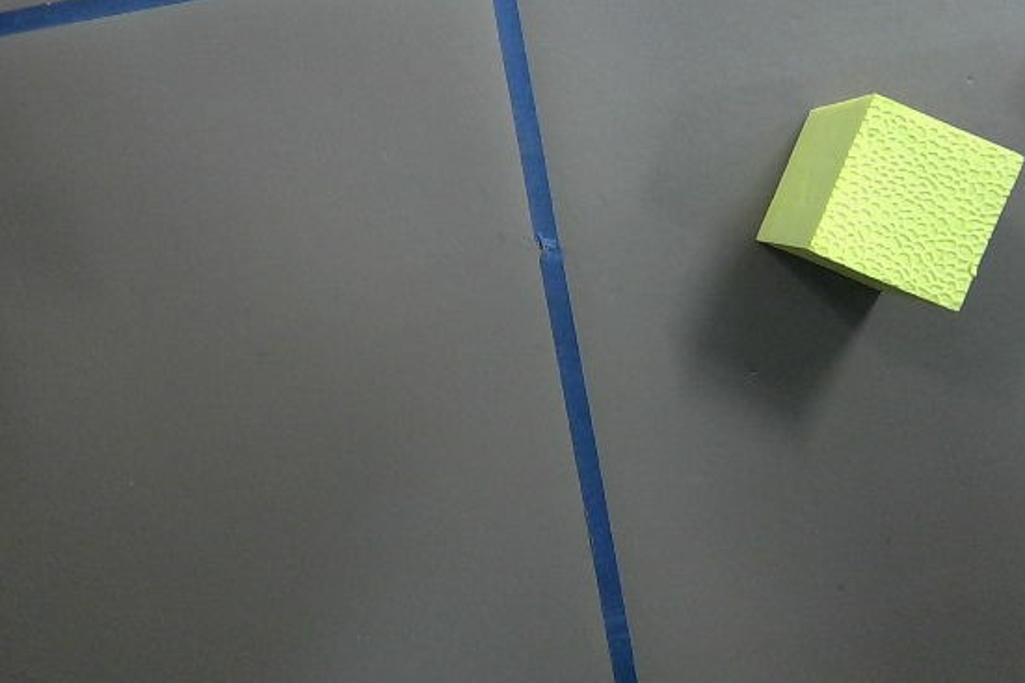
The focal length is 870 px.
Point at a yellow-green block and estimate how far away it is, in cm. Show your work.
Position in the image: (890, 198)
Opposite edges: (789, 155), (989, 240)
Size in pixels = sqrt((989 - 789)**2 + (240 - 155)**2) = 217 px
Physical size ~ 8.3 cm
Distance = focal length * physical size / size in pixels = 870 * 8.3 / 217 = 33.3 cm
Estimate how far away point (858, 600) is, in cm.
37.7
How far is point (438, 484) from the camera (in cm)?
37.4
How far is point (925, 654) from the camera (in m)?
0.379
